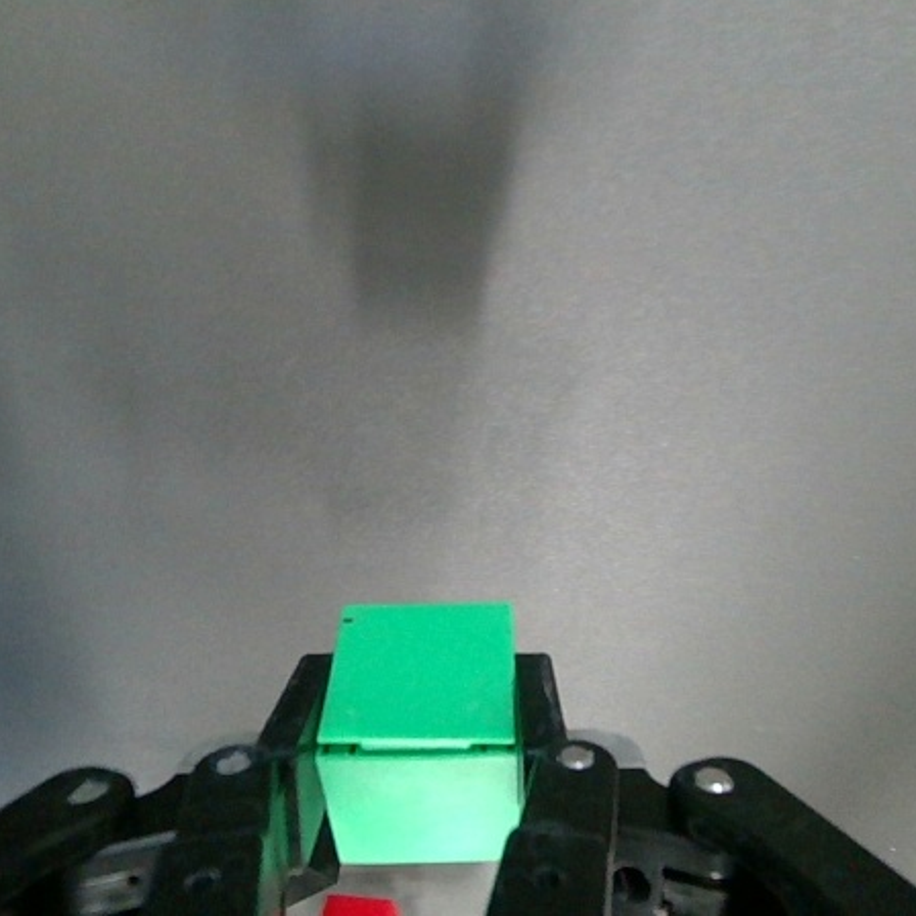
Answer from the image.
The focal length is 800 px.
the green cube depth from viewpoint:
13 cm
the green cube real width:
3 cm
